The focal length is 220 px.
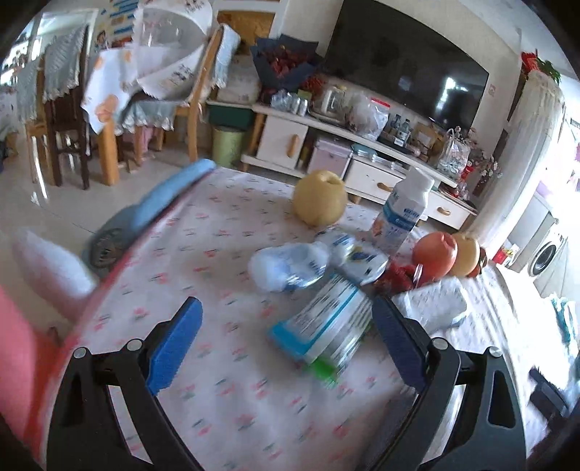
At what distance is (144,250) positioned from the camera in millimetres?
206

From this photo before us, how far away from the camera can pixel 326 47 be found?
3.294 feet

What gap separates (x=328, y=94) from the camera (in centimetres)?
102.6

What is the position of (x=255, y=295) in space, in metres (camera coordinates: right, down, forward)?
(-0.030, 0.057, 0.207)

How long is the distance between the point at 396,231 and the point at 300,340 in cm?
21.1

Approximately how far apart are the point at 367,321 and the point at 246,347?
11.5 centimetres

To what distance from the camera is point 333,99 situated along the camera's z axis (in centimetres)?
108.6

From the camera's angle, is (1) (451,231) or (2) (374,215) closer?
(2) (374,215)

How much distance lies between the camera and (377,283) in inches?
9.57

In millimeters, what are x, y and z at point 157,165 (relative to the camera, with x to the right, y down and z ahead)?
(-835, -463, 1208)

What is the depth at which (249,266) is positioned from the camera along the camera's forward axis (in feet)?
0.703

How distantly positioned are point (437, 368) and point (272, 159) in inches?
51.97

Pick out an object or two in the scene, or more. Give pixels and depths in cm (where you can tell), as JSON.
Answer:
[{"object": "crushed plastic bottle", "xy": [290, 266], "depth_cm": 22.2}, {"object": "white wrapper", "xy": [431, 304], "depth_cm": 19.4}, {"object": "pear", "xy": [319, 198], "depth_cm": 28.6}, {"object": "pink bin", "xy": [18, 362]}]

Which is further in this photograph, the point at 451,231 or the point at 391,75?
the point at 451,231

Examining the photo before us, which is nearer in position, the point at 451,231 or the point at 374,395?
the point at 374,395

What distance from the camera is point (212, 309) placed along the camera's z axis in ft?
0.600

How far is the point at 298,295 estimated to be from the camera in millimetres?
221

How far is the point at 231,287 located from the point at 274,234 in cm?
10.2
